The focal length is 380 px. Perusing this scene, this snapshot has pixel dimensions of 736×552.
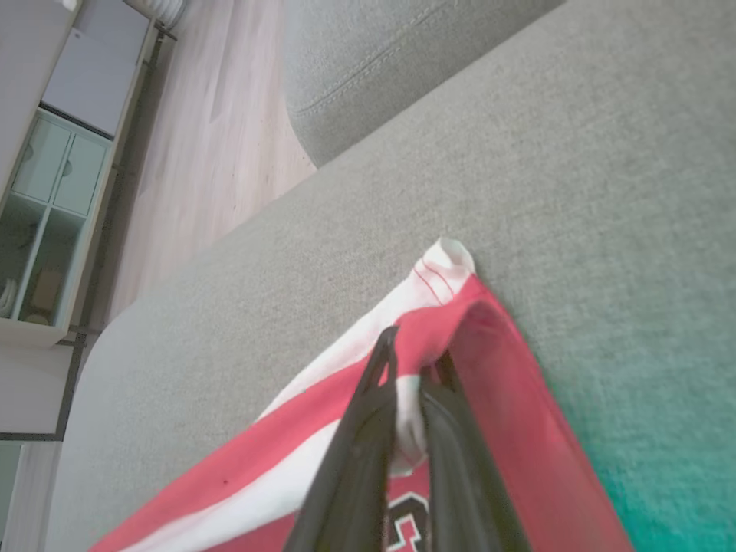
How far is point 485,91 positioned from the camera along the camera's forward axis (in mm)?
158

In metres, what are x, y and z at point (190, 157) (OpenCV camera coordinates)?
(-0.729, -0.487, 1.672)

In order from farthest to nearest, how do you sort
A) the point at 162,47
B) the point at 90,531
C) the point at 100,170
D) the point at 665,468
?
the point at 162,47 → the point at 100,170 → the point at 90,531 → the point at 665,468

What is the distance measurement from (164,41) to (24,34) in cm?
77.2

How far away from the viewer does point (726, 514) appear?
65mm

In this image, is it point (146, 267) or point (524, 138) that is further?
point (146, 267)

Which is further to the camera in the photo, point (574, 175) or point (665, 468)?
point (574, 175)

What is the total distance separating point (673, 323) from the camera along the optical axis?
0.271 feet

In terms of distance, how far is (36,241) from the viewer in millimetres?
1758

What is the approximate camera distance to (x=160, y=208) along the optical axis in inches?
69.40

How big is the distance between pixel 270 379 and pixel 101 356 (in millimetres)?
372

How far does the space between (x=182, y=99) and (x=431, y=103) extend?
221.8 centimetres

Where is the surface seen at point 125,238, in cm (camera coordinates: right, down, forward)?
(-122.1, -18.7, 203.4)

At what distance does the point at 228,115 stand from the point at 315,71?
4.301ft

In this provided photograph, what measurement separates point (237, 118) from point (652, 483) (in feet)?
5.202

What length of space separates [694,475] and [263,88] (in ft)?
4.960

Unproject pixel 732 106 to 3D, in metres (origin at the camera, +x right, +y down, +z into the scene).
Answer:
(0.095, -0.045, 0.091)

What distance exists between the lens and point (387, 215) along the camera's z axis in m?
0.170

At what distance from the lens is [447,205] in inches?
5.77

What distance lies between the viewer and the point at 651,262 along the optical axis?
90 millimetres

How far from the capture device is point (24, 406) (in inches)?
68.85

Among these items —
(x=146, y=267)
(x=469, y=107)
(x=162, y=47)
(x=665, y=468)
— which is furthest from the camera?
(x=162, y=47)

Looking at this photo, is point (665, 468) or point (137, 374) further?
point (137, 374)
